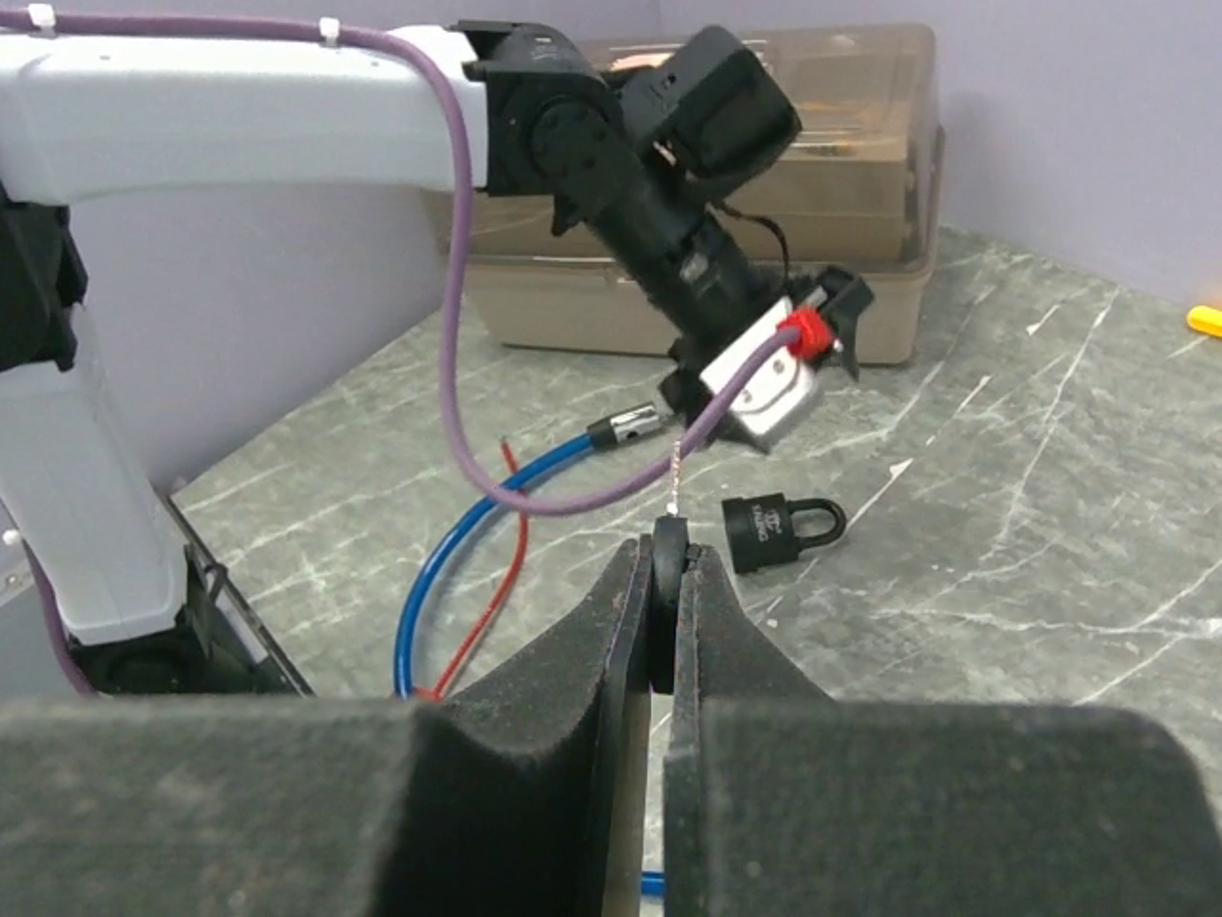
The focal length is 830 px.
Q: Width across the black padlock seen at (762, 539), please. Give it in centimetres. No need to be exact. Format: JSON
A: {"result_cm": 5}
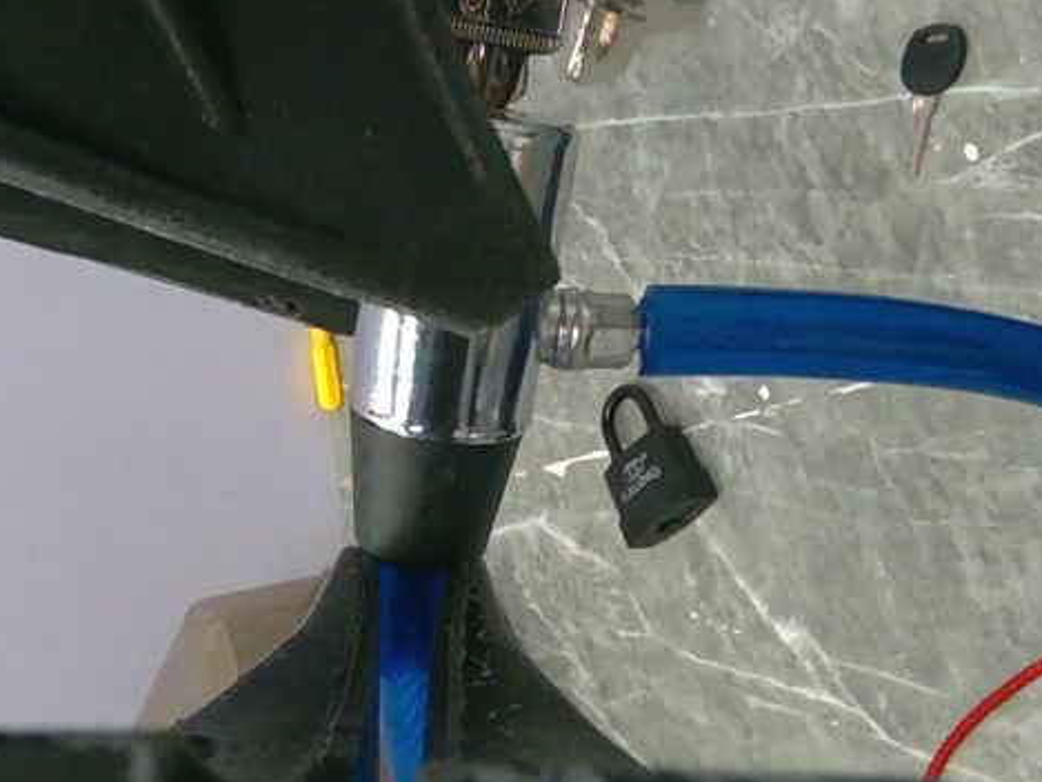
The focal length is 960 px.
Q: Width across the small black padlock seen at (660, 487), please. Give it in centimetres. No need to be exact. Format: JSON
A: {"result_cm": 5}
